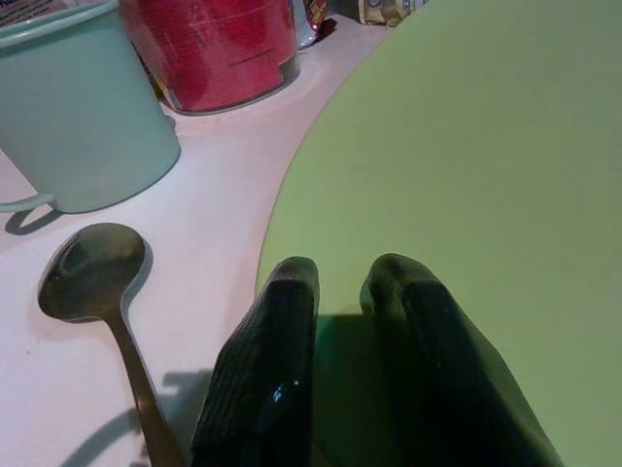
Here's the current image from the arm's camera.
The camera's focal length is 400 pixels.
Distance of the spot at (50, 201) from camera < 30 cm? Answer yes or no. Yes.
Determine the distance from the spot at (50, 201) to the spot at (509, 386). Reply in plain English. ~22 cm
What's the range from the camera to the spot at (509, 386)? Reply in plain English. Its depth is about 6 cm.
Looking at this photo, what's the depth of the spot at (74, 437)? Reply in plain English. About 11 cm from the camera.
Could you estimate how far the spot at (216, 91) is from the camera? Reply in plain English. 27 cm or so.
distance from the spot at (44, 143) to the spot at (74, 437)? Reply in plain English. Around 14 cm.
